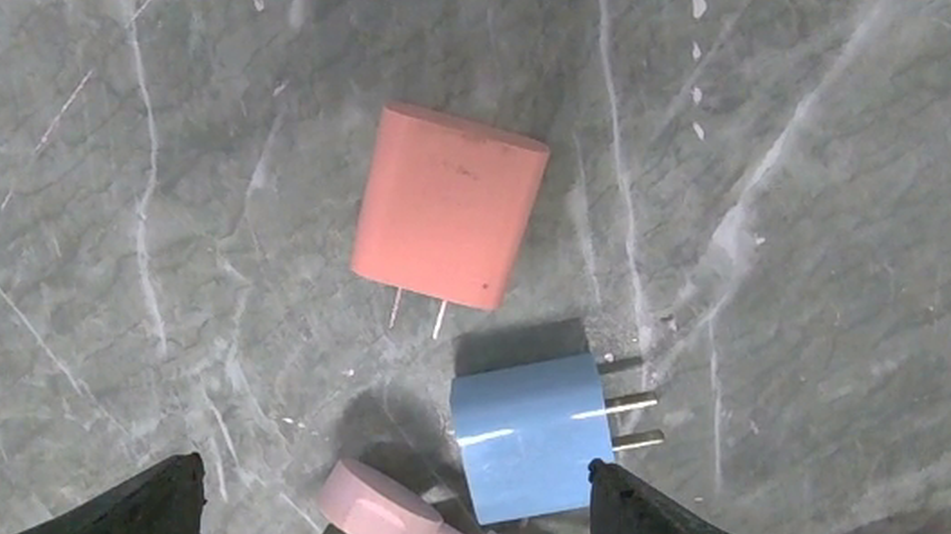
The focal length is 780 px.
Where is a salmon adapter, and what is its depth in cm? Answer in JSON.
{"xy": [452, 206], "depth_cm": 19.0}
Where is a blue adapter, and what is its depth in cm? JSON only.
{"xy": [533, 446], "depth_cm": 21.5}
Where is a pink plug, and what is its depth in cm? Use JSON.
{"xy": [381, 513], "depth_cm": 22.1}
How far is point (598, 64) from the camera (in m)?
0.200
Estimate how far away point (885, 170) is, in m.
0.205
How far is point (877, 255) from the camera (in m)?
0.214
